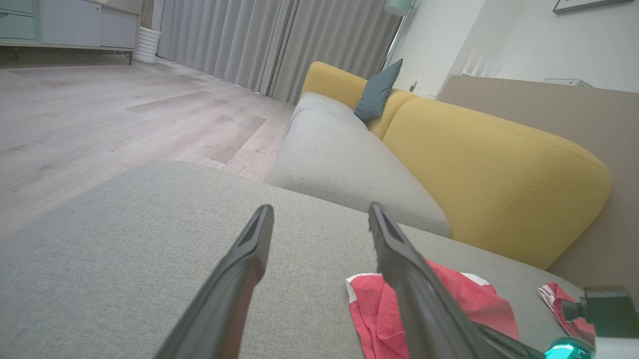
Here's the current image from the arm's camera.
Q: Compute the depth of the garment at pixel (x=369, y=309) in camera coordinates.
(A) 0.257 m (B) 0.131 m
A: A
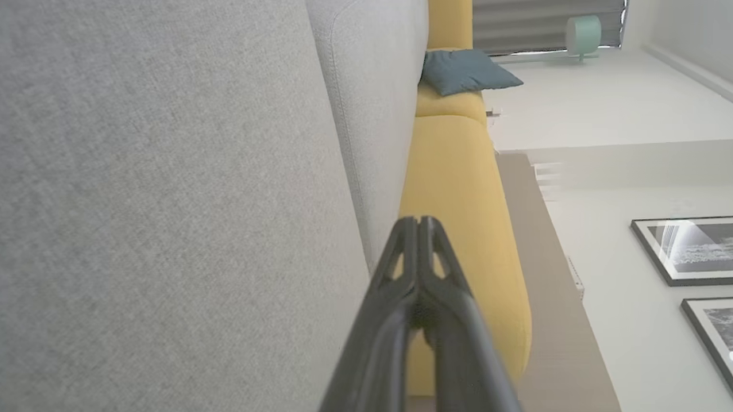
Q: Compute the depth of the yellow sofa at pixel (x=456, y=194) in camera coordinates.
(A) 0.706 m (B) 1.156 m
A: B
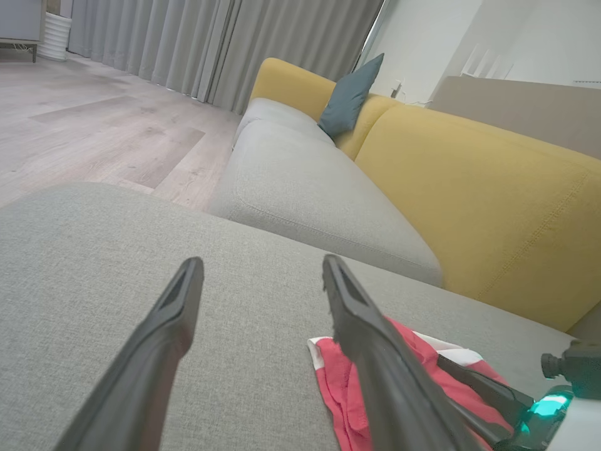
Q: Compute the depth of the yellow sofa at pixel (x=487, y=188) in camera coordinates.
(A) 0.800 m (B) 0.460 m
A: A
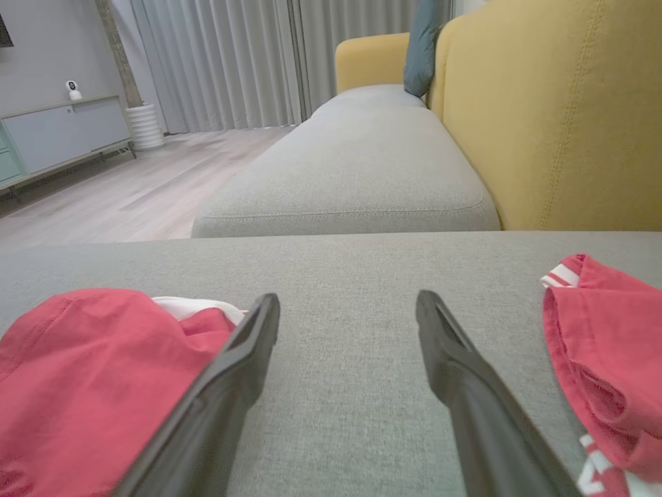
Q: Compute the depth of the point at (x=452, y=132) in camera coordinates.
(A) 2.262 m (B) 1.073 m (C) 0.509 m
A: B
